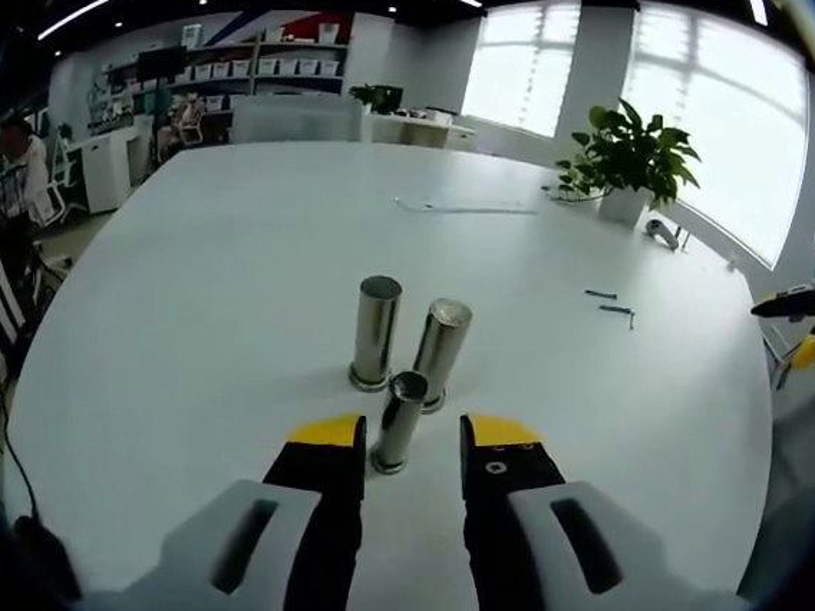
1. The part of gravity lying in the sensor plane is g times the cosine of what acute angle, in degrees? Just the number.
37
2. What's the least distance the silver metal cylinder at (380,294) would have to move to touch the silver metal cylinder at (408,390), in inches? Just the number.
1.6
